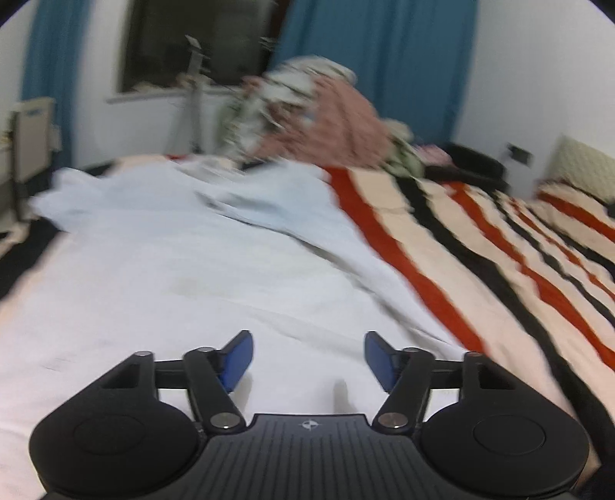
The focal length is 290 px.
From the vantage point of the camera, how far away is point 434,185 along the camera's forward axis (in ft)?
2.56

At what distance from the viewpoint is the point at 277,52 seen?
130.4 centimetres

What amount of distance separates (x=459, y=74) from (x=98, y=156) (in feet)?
8.55

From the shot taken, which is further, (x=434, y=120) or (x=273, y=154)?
(x=434, y=120)

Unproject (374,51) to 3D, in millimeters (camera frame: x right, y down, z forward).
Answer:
(412, -1373, 1430)

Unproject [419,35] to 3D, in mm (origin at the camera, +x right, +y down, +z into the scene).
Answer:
(745, -1571, 1371)

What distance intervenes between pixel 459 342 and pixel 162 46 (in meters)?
2.05

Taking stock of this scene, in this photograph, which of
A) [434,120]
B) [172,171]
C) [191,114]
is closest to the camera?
[172,171]

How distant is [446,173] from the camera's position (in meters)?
1.24

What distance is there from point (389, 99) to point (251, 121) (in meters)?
1.01

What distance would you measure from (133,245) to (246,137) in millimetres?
1060

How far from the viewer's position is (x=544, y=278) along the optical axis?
47.6cm

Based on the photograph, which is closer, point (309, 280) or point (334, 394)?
point (334, 394)

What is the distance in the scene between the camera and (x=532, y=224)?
2.621ft

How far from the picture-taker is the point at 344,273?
0.34 meters

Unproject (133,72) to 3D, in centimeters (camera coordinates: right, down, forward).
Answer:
(-111.8, -122.3, 123.6)

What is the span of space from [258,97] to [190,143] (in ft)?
1.67

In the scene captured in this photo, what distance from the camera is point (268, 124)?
1188 mm

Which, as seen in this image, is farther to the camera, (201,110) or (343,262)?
(201,110)

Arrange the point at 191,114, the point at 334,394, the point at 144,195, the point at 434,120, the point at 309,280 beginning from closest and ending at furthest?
the point at 334,394 < the point at 309,280 < the point at 144,195 < the point at 191,114 < the point at 434,120

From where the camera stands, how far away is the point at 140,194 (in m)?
0.44

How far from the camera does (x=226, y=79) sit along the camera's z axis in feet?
4.81

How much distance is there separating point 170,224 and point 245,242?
0.409ft
